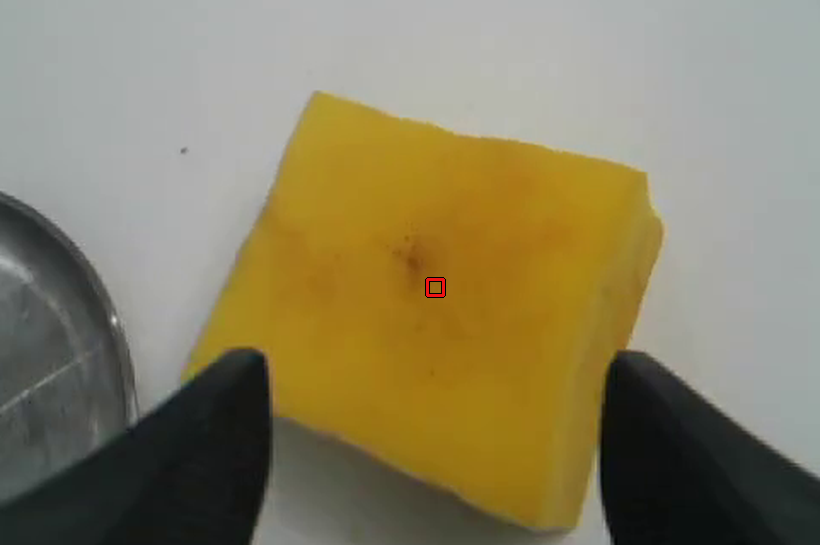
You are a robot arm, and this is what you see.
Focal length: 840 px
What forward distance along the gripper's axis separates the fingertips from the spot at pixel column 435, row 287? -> 122 millimetres
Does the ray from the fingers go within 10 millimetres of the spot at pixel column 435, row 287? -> no
